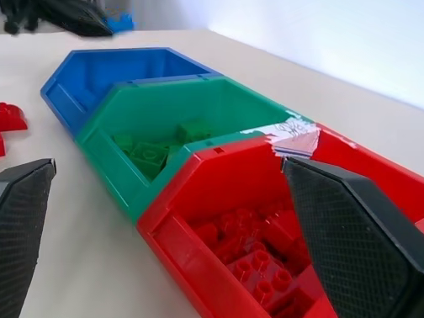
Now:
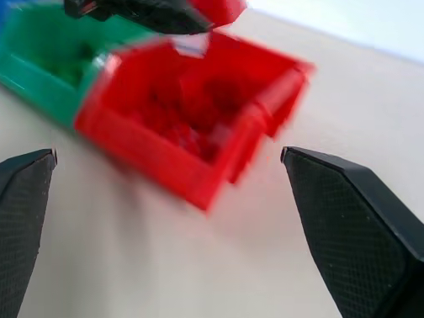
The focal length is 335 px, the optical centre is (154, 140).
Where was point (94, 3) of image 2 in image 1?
moved
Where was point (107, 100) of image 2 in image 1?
[177, 202]
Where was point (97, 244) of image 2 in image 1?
out of view
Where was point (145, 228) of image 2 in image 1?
out of view
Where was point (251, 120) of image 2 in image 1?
hidden
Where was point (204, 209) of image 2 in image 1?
out of view
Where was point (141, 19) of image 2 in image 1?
moved
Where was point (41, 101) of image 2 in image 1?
[114, 186]
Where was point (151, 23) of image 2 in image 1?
moved
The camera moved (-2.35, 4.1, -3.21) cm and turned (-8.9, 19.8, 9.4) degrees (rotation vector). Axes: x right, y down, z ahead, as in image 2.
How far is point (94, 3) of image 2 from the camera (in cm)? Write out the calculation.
Same point in image 1: it moved, so can't triangulate
Depth ≈ 22.9 cm
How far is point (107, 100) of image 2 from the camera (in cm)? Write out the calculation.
Same point in image 1: (177, 202)
Lens distortion: small
With the camera's turn undone = (177, 202) rotated by (8.9, -19.8, -9.4) degrees = (66, 155)
Disparity in y = 155 - 100 = 55 px
Pixels from centre = 155 - 140 = 15 px
Depth = (focal length × move down - pixels from centre × move ahead) / disparity = (335 × 4.1 - 15 × (-3.21)) / 55 = (1373.5 - (-48.15)) / 55 = 1421.65 / 55 = 25.8 cm
